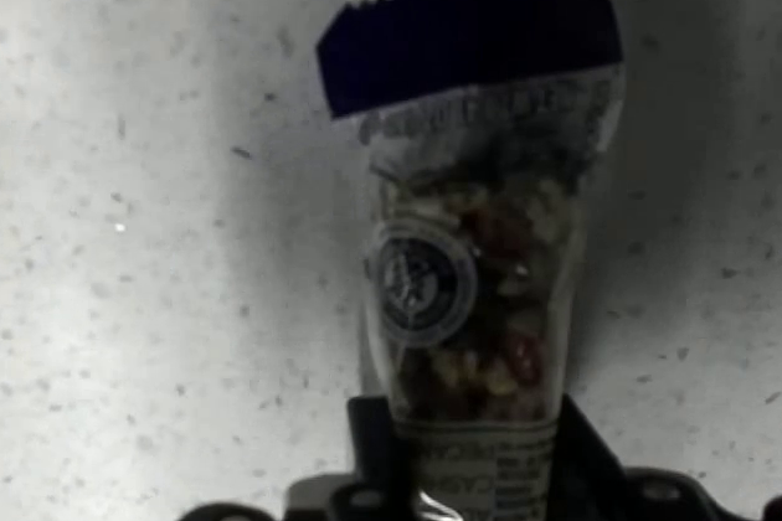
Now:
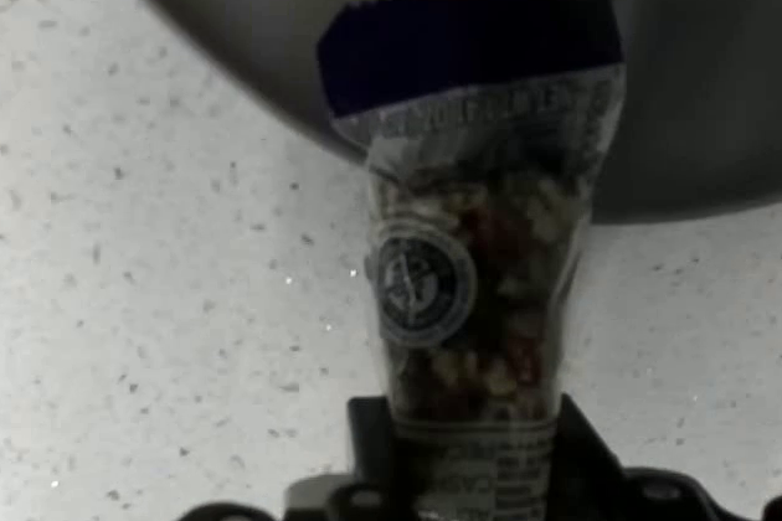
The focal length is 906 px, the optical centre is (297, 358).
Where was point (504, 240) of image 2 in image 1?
moved
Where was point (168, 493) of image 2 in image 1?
hidden
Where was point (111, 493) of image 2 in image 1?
hidden
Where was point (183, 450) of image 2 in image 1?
hidden
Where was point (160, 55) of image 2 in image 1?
out of view
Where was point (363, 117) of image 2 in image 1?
on the gripper
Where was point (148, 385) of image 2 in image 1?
hidden
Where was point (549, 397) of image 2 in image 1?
on the gripper
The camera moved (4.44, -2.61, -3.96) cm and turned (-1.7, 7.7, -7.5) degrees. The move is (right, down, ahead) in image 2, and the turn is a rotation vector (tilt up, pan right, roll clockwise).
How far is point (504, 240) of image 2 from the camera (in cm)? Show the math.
Match in image 1: it moved, so can't triangulate
Depth ≈ 13.2 cm
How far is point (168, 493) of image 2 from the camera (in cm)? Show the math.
Match in image 1: hidden, so can't triangulate
Depth ≈ 22.9 cm
